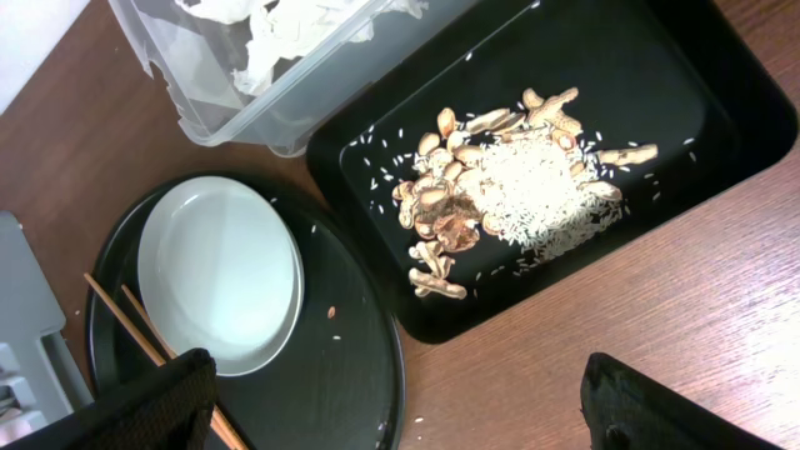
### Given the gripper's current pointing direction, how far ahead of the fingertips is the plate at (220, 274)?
About 26.8 cm, forward only.

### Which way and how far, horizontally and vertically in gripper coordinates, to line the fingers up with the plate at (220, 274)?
Go 17.5 cm left and 13.9 cm down.

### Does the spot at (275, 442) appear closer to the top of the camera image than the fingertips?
No.

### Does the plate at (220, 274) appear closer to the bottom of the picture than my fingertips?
No.

